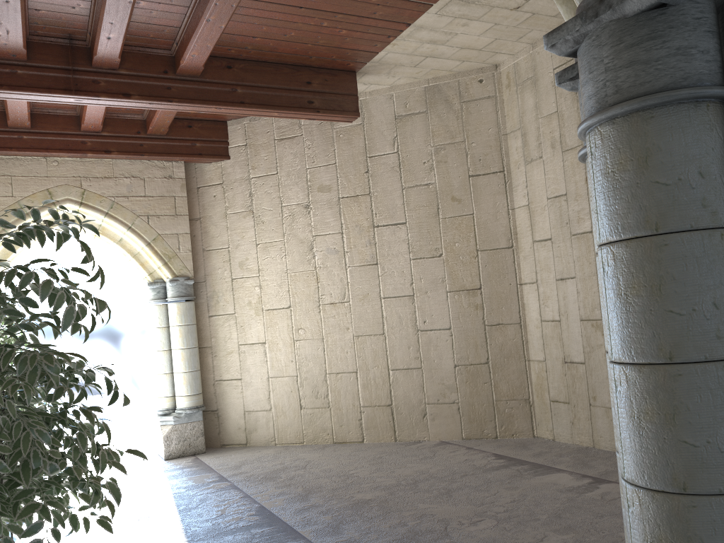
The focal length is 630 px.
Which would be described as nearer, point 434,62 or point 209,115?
point 434,62

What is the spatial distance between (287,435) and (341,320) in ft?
4.19

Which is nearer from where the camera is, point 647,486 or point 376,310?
point 647,486

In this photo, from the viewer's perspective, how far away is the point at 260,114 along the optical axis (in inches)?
203

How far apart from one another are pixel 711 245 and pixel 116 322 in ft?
24.7

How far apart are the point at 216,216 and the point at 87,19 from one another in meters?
2.54

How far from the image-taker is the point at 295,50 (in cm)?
492

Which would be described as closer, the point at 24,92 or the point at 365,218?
the point at 24,92

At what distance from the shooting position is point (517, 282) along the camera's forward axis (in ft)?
18.2

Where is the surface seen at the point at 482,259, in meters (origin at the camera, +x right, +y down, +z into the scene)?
(1.09, -0.37, 5.65)

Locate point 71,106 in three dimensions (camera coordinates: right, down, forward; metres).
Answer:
(-2.61, -1.75, 5.64)

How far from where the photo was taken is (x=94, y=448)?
1.82 metres

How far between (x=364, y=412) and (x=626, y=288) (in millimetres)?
4962

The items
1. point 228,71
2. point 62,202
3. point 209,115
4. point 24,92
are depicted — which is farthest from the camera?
point 209,115

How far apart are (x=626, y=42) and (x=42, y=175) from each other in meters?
5.77

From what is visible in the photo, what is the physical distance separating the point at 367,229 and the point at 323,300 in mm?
810

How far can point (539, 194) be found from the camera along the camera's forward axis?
5.29m

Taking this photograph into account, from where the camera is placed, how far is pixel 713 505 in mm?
1091

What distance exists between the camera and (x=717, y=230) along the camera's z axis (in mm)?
1102

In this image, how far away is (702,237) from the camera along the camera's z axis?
3.61 feet

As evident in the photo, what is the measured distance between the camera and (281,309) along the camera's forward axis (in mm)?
6249

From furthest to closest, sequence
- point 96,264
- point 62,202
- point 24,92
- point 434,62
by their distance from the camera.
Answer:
1. point 96,264
2. point 62,202
3. point 434,62
4. point 24,92

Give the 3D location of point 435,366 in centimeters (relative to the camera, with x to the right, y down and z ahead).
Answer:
(68, 61, 578)
